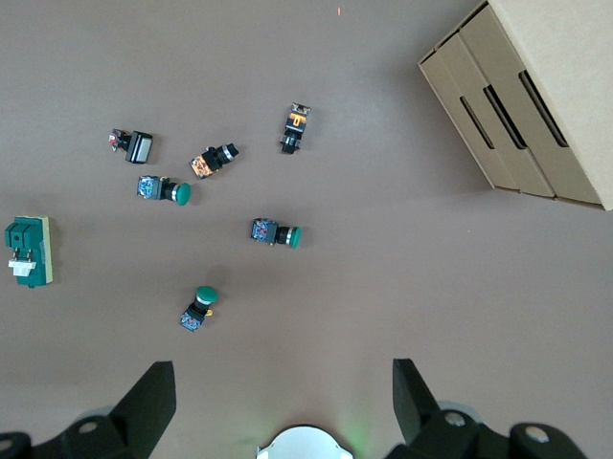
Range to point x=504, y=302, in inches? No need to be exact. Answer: 26 inches
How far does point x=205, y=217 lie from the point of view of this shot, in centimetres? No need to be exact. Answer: 64 centimetres
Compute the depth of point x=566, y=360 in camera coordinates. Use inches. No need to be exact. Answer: 27 inches
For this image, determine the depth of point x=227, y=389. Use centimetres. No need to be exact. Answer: 71 centimetres
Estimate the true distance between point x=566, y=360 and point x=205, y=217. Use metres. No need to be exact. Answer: 0.71 metres
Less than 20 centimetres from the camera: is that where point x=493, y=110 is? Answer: no
